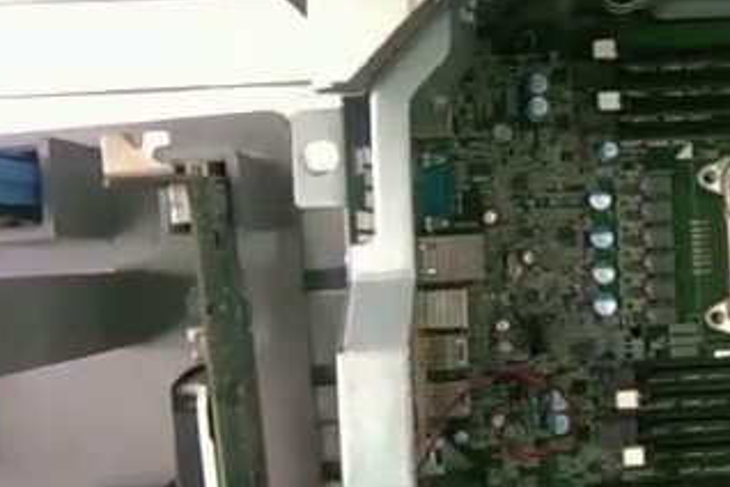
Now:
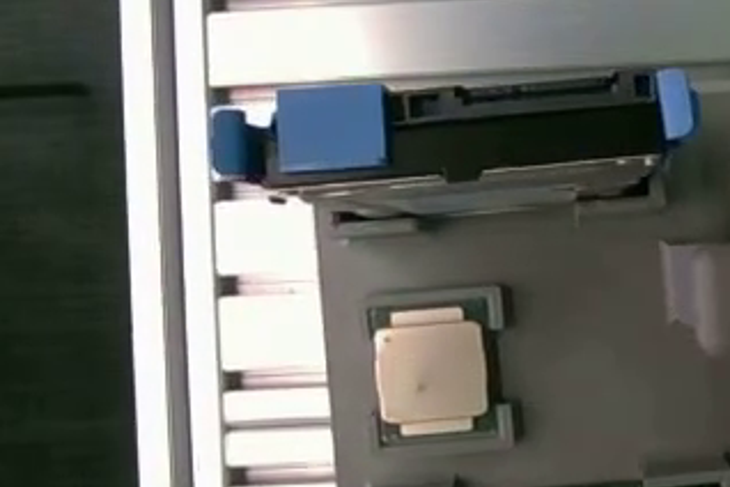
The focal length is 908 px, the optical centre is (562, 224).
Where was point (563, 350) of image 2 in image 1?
[8, 377]
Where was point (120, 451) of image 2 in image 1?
out of view
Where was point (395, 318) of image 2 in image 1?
out of view
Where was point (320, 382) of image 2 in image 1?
out of view
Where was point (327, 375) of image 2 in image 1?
out of view
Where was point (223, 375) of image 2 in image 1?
out of view
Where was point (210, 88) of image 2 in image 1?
out of view
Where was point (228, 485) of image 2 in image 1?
out of view
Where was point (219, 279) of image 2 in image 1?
out of view
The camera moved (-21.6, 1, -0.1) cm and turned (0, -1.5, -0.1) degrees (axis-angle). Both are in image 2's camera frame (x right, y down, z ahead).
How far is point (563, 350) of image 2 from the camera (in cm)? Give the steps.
In image 1: (8, 377)
Lens distortion: too large to triangulate
Depth: about 37.0 cm
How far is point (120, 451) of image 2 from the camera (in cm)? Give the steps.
In image 1: out of view, so can't triangulate
Depth: about 121.7 cm
